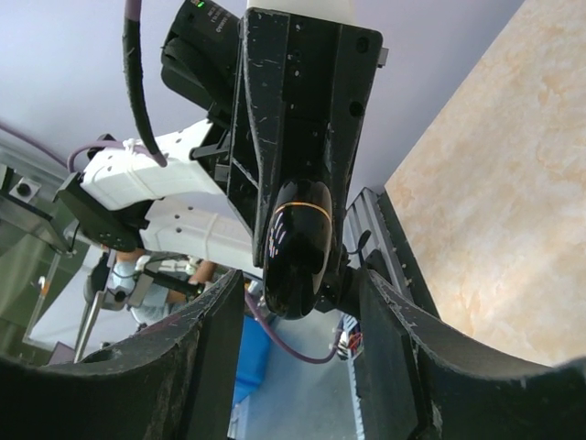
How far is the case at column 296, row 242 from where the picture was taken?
about 135 millimetres
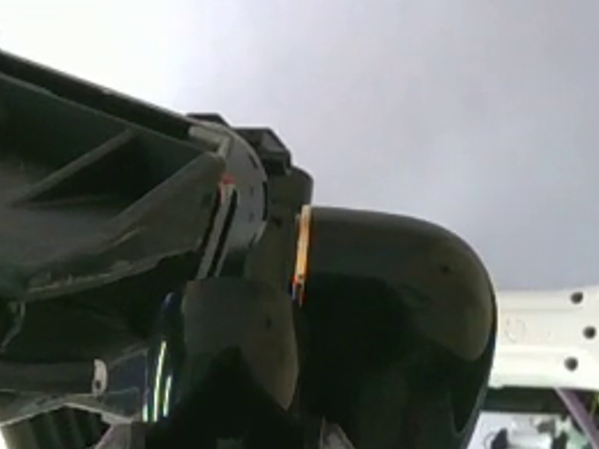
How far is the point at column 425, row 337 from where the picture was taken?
about 138 millimetres
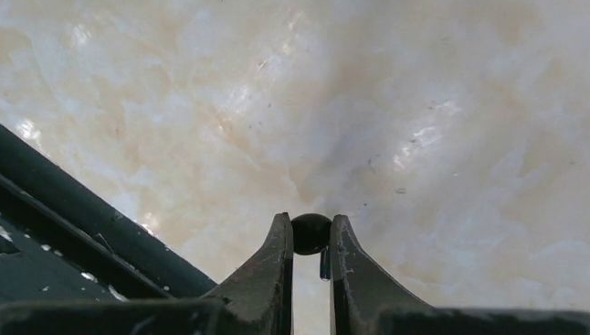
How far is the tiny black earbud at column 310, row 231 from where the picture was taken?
about 143 millimetres
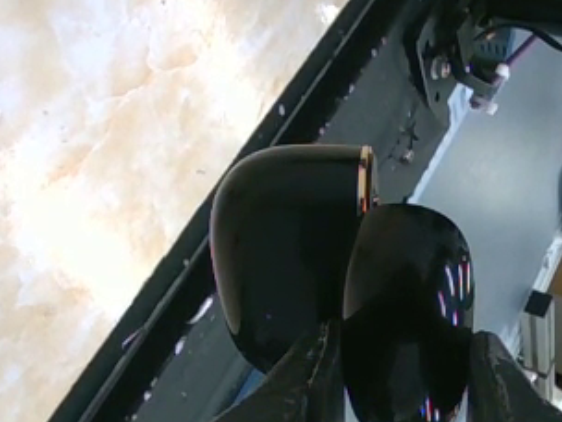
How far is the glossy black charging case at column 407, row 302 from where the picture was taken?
about 126 millimetres
